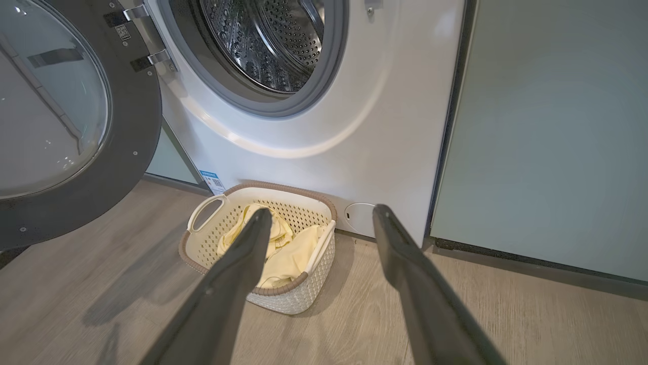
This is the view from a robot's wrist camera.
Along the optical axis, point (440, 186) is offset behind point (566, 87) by 6 inches.
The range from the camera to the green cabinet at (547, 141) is 11 inches.
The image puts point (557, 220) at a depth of 14 inches.
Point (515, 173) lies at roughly 13 inches from the camera.
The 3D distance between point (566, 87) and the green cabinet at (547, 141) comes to 3 inches.
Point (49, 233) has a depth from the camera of 16 inches.
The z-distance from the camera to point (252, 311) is 20 inches.
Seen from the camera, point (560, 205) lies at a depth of 13 inches.
